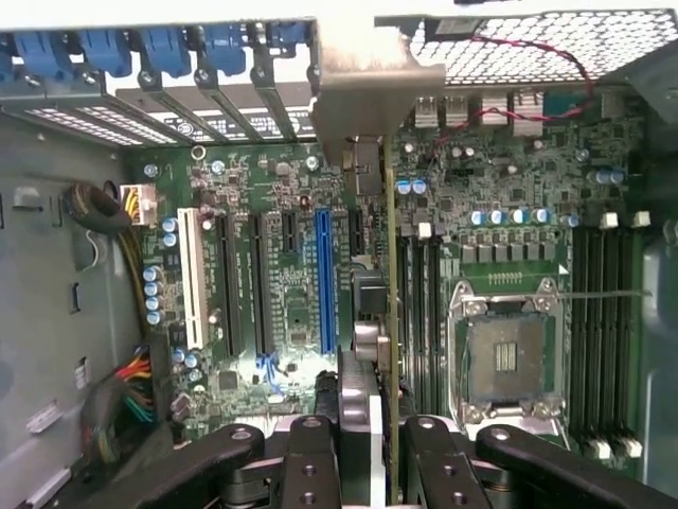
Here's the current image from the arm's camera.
less depth (the spot at pixel (522, 491) vs the spot at pixel (260, 323))	The spot at pixel (522, 491).
the spot at pixel (467, 200) depth	263 mm.
range to the spot at pixel (308, 398)	272 mm.
estimated depth of the spot at pixel (167, 345)	263 mm.
the spot at pixel (182, 293) distance from lens	265 mm.
